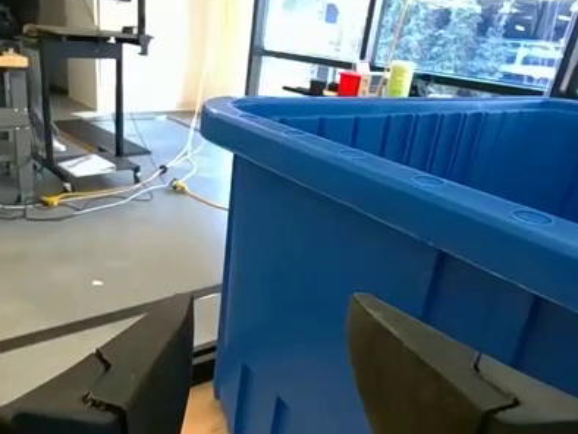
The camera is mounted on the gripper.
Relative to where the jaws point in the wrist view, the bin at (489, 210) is 1.9 centimetres up.
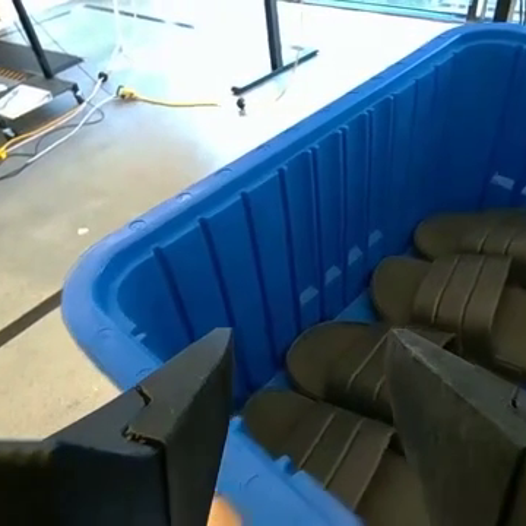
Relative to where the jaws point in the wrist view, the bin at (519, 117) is 3.7 centimetres up.
